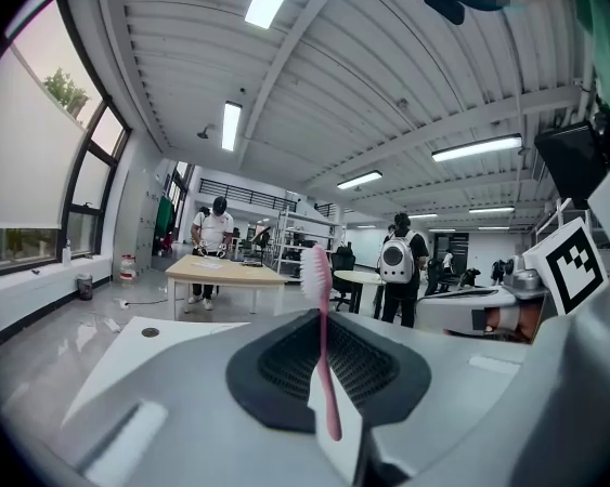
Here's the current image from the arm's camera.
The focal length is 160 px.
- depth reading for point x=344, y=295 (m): 2.90
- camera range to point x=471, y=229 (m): 3.77
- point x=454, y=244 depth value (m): 4.29
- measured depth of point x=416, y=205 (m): 4.42
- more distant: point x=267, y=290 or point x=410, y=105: point x=267, y=290
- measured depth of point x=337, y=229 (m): 4.50
